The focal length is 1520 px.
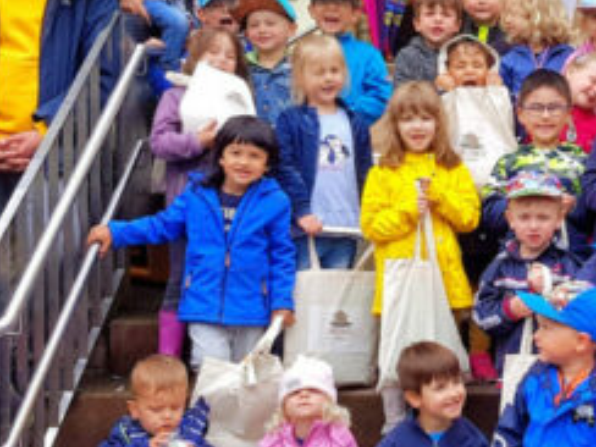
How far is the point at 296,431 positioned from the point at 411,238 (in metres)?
0.87

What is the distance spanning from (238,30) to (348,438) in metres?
2.08

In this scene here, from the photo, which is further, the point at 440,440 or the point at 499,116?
the point at 499,116

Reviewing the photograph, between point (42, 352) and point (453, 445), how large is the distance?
1.45 m

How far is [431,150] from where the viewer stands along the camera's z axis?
540 centimetres

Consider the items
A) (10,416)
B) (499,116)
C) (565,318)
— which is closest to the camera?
(565,318)

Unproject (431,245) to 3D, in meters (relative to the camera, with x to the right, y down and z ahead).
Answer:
(0.46, 0.08, 5.25)

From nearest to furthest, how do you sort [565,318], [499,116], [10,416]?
1. [565,318]
2. [10,416]
3. [499,116]

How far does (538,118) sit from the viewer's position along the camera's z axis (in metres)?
5.38

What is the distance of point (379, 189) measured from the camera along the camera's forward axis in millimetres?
5361

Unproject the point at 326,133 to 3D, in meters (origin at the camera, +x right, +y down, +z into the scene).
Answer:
(0.11, -0.35, 5.81)

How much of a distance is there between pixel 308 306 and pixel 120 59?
1408mm

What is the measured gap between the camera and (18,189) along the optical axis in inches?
196

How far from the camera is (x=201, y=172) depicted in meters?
5.53

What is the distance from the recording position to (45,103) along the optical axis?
5.52 m

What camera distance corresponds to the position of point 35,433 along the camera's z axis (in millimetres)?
5159

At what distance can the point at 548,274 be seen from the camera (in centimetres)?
452

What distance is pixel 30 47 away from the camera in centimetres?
554

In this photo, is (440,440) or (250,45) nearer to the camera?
(440,440)

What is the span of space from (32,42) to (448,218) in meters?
1.62

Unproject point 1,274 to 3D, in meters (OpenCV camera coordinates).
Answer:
(-0.93, 0.16, 4.86)

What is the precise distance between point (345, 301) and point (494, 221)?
2.01 ft

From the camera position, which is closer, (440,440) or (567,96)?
(440,440)
